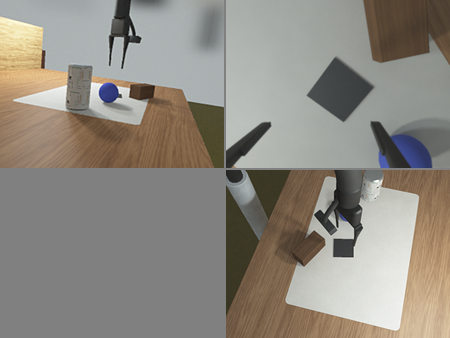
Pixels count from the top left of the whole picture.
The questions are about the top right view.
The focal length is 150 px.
Based on this photo, what's the distance between pixel (336, 43) and the block at (395, 4)? Tell me briefly.

About 8.4 centimetres, straight-line.

Depth estimate for the ball at (412, 155), please. Tell me briefly.

Around 17.1 centimetres.

How far is the tile at (339, 90) located from pixel (447, 99)? Tell me briefly.

Straight line: 15.5 centimetres.

Camera distance of pixel (447, 99)? Tell me briefly.

Roughly 21.2 centimetres.

